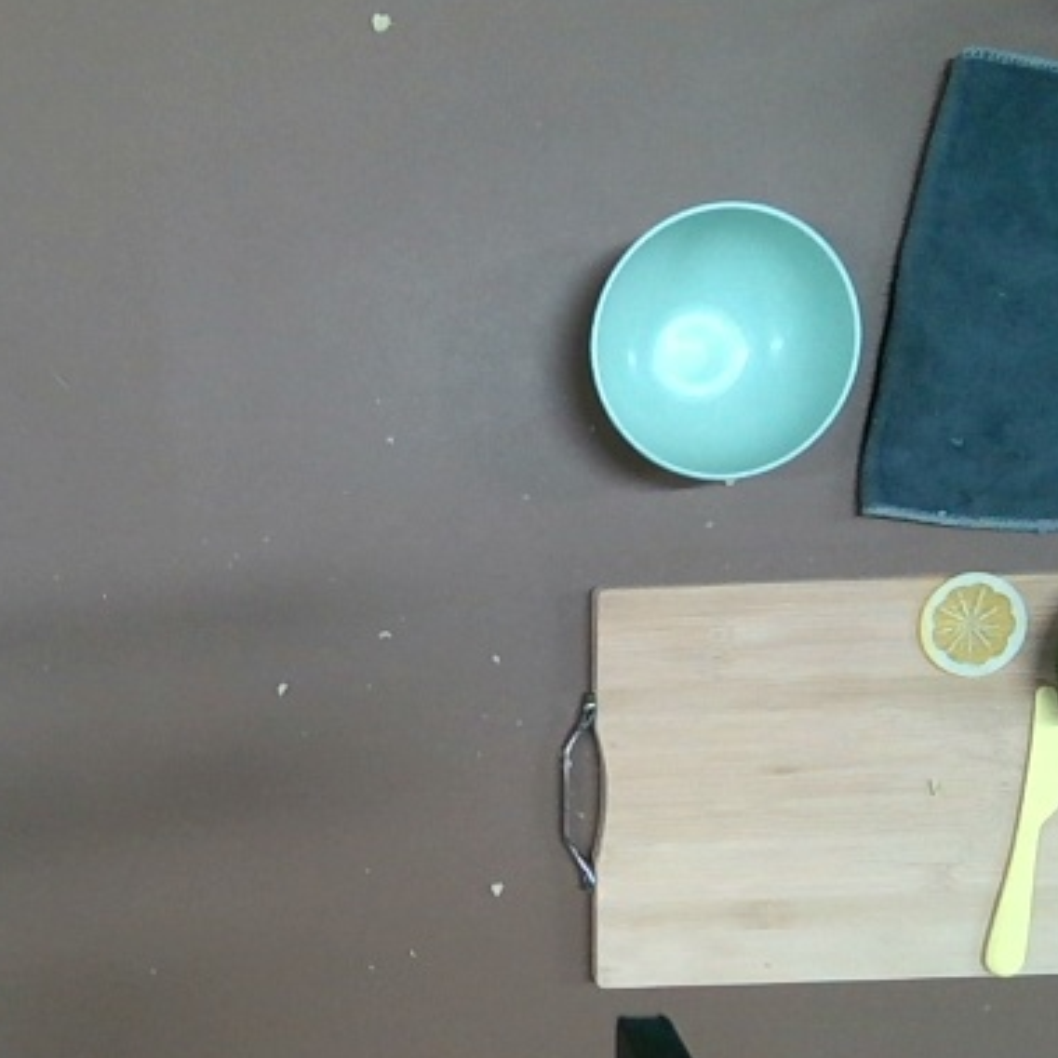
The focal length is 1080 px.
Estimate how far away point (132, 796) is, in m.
0.630
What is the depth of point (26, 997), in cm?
65.2
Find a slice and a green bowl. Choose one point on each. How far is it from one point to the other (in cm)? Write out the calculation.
Slice: at (975, 618), depth ≈ 59.1 cm
Green bowl: at (729, 316), depth ≈ 56.4 cm
Gap across the image ≈ 21.4 cm
Depth gap = 59.1 - 56.4 = 2.7 cm
Total distance = √(gap across the image² + depth gap²) = √(21.4² + 2.7²) = 21.6 cm
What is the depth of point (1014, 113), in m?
0.554
